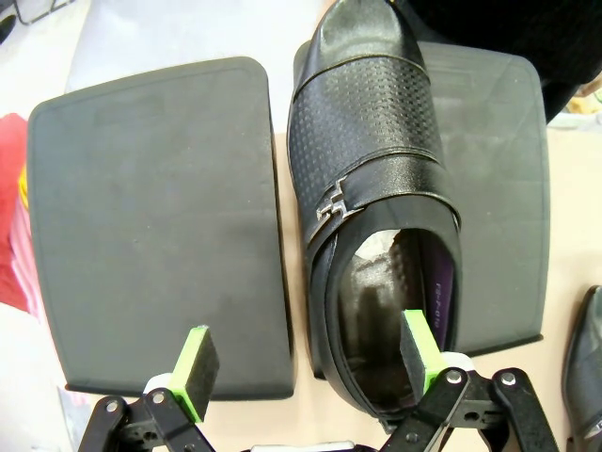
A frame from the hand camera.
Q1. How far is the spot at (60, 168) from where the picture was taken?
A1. 21.7 cm.

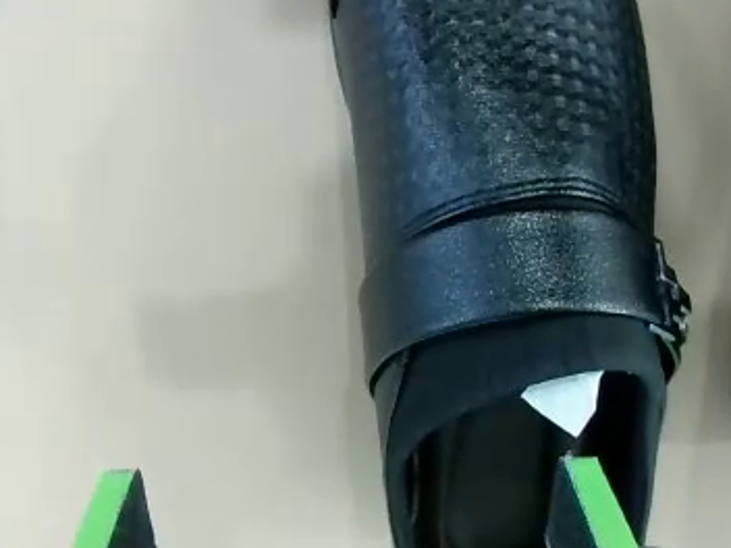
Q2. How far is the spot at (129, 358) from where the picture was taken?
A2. 24.9 cm.

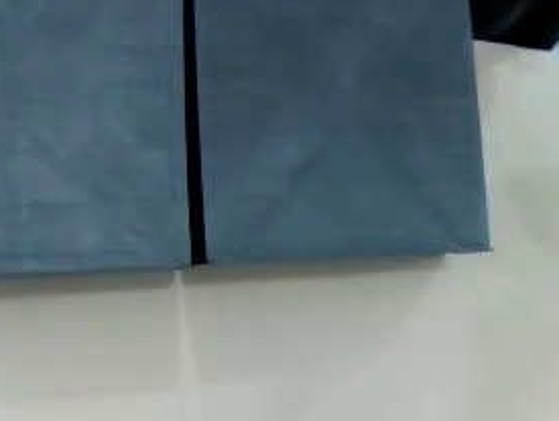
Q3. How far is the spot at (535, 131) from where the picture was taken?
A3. 66.9 cm.

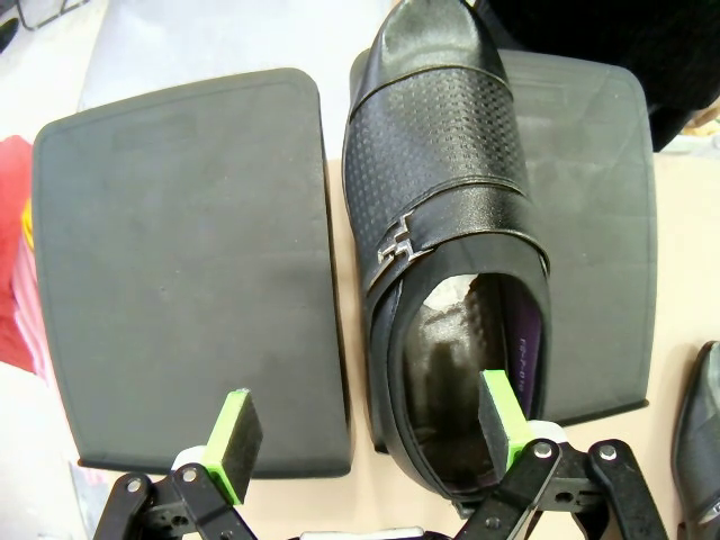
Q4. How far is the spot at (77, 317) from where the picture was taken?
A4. 22.6 cm.

